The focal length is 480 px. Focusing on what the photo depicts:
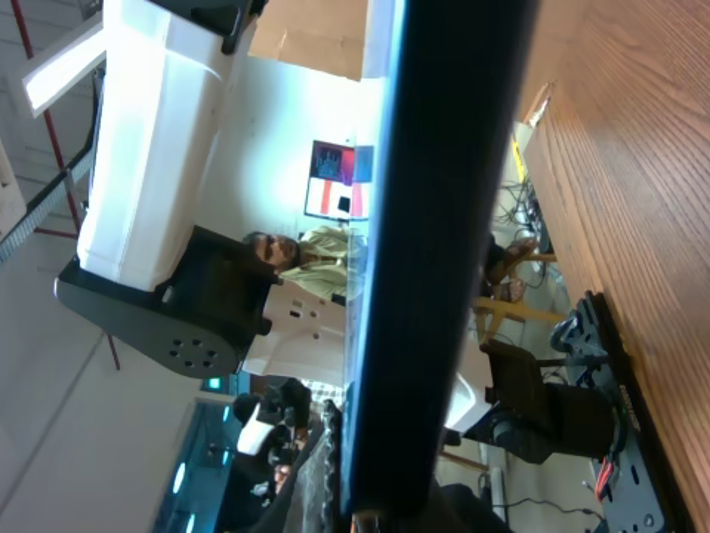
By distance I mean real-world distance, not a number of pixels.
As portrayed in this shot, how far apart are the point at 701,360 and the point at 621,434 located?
0.10m

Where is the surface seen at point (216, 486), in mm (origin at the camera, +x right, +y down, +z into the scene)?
(-1099, 1755, 3871)

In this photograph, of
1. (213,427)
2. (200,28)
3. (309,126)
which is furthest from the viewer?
(213,427)

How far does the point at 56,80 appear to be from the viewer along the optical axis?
2.56m

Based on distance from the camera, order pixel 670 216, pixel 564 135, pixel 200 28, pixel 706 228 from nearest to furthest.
pixel 200 28
pixel 706 228
pixel 670 216
pixel 564 135

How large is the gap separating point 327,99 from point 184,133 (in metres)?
3.46

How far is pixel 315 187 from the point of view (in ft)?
10.78

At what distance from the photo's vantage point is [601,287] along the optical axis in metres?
0.52

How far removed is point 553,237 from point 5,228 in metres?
2.88

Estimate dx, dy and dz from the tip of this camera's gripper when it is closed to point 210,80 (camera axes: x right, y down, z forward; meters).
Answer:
(-0.071, -0.121, 0.131)

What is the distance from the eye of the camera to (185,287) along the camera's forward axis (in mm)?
331

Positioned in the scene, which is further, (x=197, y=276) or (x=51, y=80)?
(x=51, y=80)

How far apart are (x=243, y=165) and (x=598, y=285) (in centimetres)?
343.6

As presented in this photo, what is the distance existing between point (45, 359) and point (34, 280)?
2.182ft

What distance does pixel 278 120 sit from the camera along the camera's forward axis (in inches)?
140.66

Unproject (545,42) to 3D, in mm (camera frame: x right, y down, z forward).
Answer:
(294, -346, 724)

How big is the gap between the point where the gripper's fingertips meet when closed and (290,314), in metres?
0.27

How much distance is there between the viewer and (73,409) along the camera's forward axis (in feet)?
12.34

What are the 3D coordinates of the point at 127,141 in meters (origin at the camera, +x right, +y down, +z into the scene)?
(-0.115, -0.064, 0.248)

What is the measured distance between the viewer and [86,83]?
3.50m

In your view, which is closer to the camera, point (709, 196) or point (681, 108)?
point (709, 196)

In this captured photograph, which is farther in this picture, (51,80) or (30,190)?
(30,190)

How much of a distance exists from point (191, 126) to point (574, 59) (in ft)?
2.15

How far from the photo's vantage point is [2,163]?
255.6 cm

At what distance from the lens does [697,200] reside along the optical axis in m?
0.41

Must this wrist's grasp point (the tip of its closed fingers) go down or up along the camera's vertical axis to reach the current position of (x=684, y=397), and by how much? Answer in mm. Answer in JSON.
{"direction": "down", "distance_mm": 73}

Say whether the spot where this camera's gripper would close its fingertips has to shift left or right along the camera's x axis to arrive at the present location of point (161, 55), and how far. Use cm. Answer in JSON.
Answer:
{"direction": "left", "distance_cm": 9.0}
